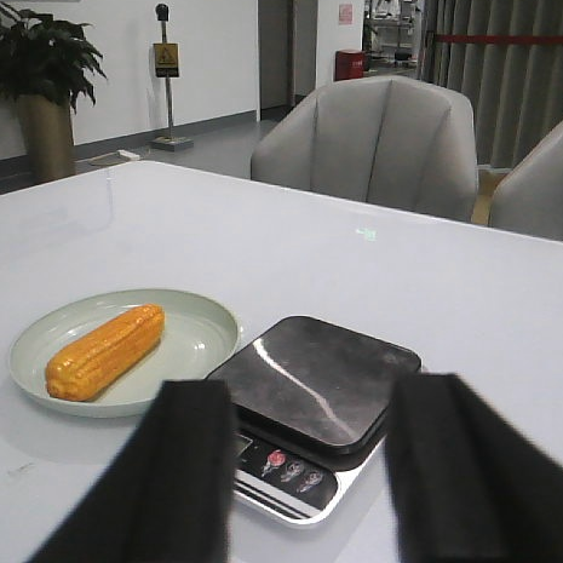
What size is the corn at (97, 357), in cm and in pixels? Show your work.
Actual size ≈ 12.7 cm
Edges: (50, 393), (162, 309)
Size in the image = √((162 - 50)² + (393 - 309)²) = 140 px
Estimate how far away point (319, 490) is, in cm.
37.5
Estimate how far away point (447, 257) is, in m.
0.787
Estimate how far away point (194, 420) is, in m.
0.104
